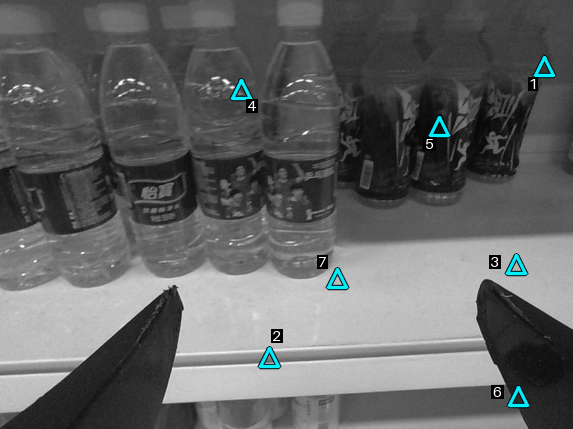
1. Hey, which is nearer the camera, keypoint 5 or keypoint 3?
Comparing keypoint 5 and keypoint 3, the smaller distance from the camera belongs to keypoint 3.
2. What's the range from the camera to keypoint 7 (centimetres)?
In camera coordinates, keypoint 7 has a depth of 33.5 cm.
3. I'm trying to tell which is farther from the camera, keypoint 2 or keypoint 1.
Between keypoint 2 and keypoint 1, the greater distance from the camera belongs to keypoint 1.
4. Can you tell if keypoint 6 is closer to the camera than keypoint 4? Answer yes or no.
Yes
